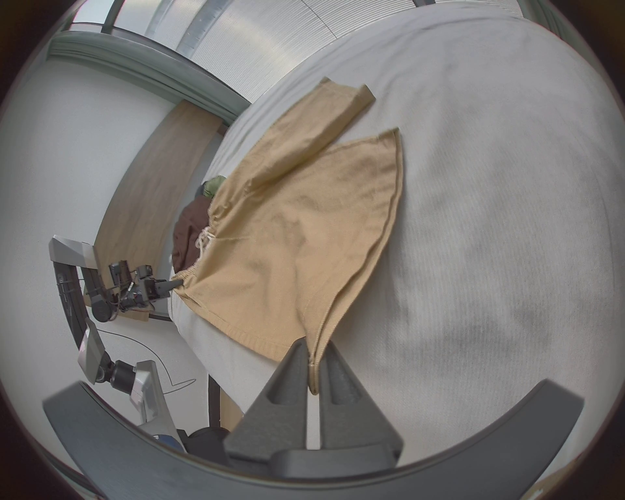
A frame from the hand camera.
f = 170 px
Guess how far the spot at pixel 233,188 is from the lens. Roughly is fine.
Looks like 335 mm.
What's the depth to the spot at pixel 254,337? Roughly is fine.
Approximately 175 mm.
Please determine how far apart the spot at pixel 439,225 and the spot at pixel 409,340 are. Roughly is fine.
About 85 mm, straight-line.
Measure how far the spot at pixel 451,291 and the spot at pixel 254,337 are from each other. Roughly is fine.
Estimated: 195 mm.
